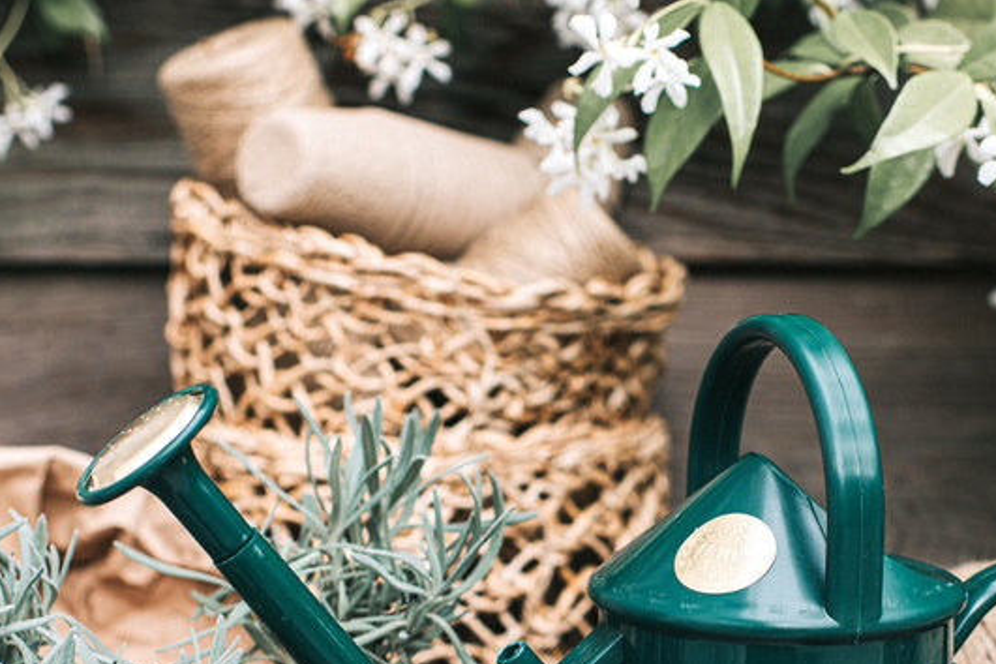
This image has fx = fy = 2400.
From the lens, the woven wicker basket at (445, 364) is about 91.4 cm away.
